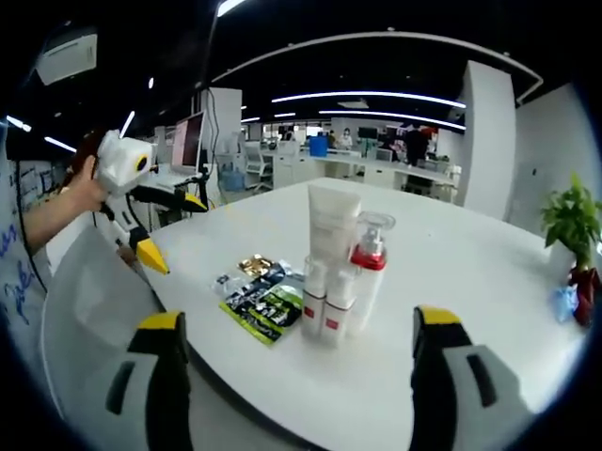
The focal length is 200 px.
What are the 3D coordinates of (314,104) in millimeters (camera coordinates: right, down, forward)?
(440, -3437, 4914)

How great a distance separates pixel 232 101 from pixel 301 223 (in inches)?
195.65

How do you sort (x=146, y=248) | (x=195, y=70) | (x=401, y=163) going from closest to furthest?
(x=146, y=248) < (x=195, y=70) < (x=401, y=163)

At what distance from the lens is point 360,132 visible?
466.9cm

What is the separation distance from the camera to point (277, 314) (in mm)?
265

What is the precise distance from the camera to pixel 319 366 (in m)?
0.188

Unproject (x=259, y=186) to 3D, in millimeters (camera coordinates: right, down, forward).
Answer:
(-763, -723, 3664)

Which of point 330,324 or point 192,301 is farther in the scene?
point 192,301

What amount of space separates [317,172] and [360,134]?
271.5 cm

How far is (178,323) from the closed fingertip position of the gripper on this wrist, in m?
0.089

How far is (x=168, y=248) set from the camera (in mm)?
422

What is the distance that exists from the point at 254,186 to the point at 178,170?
2978mm

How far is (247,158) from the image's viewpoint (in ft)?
11.943

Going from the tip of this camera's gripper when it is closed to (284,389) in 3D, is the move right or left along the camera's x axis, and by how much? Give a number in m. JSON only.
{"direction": "left", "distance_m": 0.027}

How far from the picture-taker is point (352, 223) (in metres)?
0.192

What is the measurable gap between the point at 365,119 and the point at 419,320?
5.782 meters

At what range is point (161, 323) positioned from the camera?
0.074 m

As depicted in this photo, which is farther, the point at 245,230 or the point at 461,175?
the point at 461,175

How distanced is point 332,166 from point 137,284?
3.216 m

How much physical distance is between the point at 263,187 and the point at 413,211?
3259mm

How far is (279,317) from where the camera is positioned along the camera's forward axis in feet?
0.851

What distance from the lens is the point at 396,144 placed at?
3713mm

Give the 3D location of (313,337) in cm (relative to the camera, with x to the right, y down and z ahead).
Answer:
(1.9, 14.7, 22.6)

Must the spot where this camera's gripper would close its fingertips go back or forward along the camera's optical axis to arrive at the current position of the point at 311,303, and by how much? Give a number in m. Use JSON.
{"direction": "forward", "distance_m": 0.079}

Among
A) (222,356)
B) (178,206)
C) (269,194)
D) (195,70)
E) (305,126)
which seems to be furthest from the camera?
(305,126)

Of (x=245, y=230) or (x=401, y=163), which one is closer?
(x=245, y=230)

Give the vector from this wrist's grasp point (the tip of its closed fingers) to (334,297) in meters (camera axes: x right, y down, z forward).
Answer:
(0.024, 0.017, 0.058)
